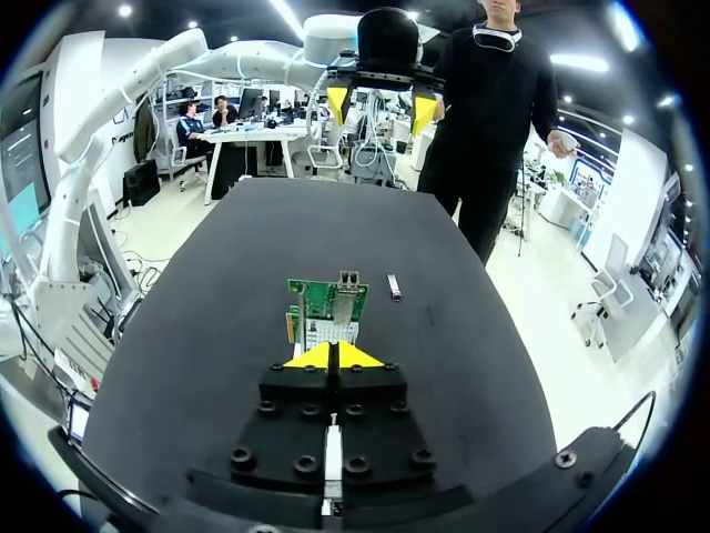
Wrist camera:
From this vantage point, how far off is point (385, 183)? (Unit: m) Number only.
2.598
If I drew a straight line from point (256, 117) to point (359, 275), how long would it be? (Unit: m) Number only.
2.758
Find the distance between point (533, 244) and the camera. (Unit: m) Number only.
2.292
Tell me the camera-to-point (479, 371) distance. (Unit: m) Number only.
0.266
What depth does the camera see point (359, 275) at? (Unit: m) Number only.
0.411
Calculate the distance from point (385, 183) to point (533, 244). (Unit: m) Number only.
2.109
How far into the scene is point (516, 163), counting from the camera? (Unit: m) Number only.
0.651
